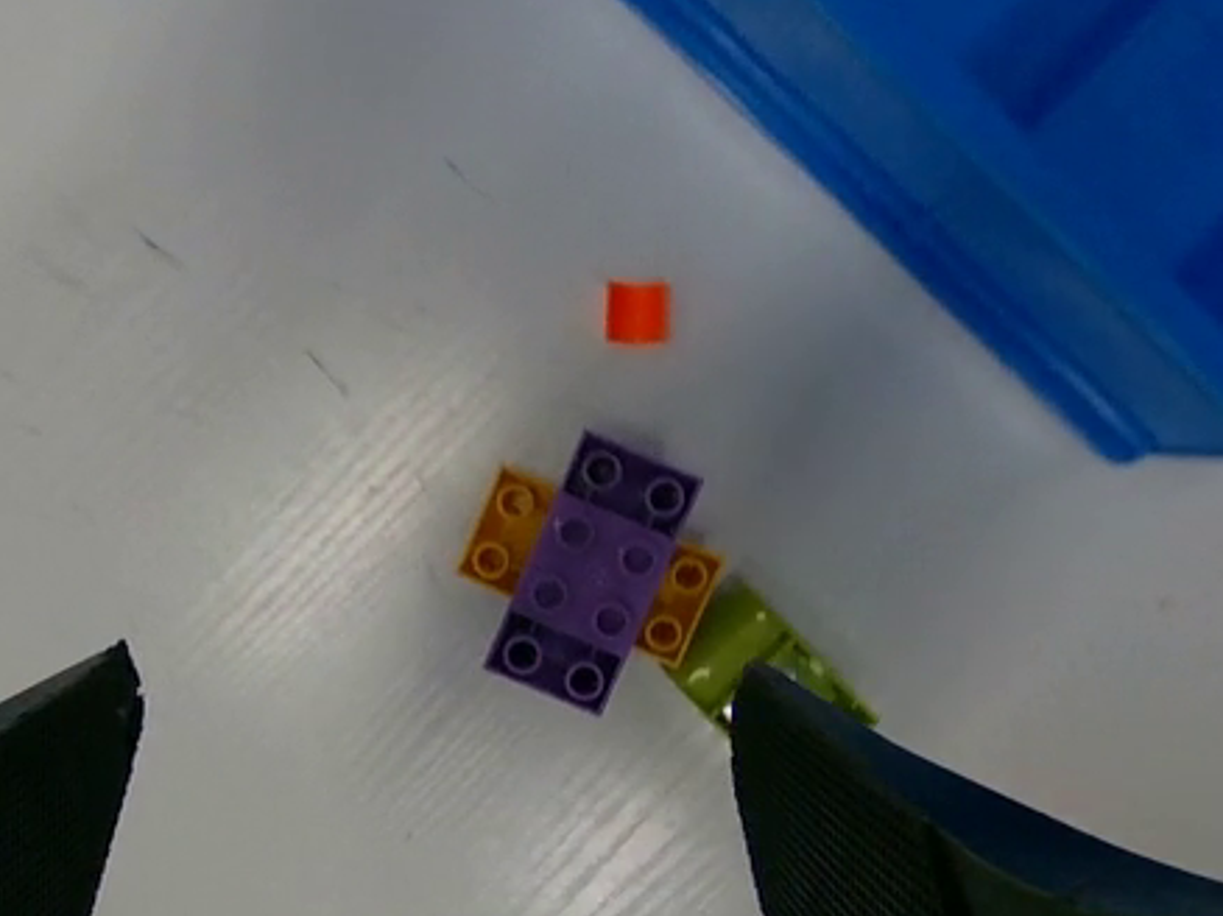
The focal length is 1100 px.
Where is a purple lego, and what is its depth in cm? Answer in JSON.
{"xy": [615, 476], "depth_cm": 26.5}
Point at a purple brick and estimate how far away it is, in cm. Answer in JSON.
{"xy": [596, 571], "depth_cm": 26.4}
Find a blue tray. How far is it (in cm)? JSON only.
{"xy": [1079, 85], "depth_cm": 27.7}
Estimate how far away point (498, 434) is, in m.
0.301
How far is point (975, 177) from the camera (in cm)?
22.0
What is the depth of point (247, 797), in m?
0.316
